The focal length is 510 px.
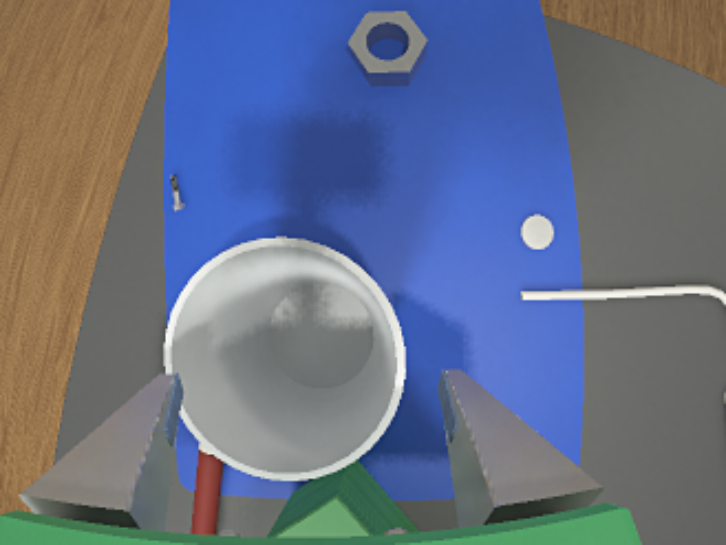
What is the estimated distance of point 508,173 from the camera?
10.69 inches

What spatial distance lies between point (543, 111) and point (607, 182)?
5.5cm

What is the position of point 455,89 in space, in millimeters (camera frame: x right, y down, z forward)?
(55, -104, 275)

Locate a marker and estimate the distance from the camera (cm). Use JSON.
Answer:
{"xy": [206, 493], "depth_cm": 26.5}

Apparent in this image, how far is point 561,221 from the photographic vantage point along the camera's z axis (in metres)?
0.269

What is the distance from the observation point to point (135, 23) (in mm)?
1255

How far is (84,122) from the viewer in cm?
125.9

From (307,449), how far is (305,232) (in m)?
0.126

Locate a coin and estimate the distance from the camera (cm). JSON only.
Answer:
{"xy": [537, 232], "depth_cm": 26.8}

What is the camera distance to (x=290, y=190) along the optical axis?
0.281 meters

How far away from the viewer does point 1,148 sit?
1.286 m

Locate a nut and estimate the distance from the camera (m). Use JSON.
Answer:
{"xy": [389, 31], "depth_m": 0.269}

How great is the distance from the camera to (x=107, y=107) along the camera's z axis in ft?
4.115

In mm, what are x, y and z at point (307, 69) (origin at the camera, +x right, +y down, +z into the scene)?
(-31, -120, 282)

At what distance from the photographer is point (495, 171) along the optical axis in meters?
0.272

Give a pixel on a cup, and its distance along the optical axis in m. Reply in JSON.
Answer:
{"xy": [285, 358], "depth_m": 0.275}
